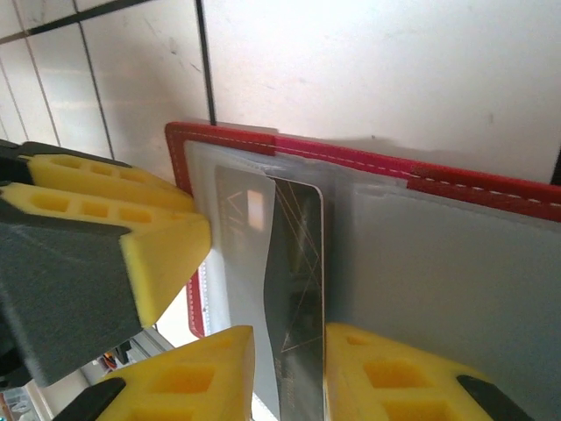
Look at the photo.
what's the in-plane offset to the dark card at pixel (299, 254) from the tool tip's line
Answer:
right 0.1 inches, up 0.8 inches
